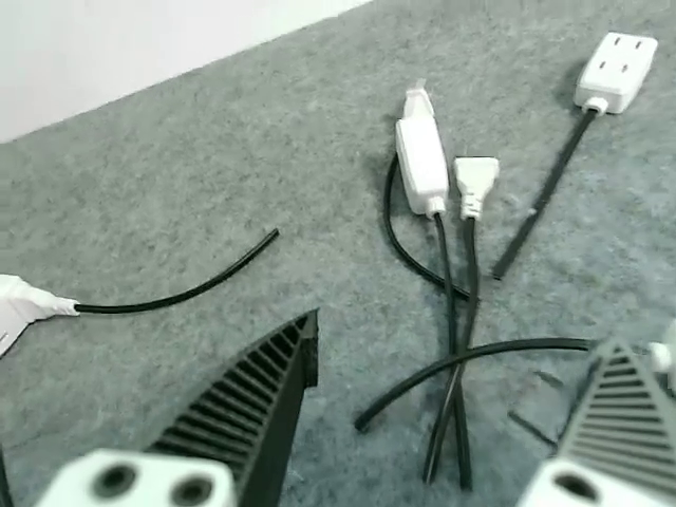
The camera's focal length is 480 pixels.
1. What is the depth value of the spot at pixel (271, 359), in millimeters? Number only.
111
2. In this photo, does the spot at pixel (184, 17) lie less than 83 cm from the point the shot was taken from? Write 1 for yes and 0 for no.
1
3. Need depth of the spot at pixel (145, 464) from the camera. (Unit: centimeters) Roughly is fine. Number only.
7
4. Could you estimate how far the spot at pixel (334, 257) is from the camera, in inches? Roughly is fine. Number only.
10
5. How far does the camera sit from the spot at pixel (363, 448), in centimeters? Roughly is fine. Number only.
19
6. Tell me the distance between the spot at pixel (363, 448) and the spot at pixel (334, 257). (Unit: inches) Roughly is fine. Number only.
4
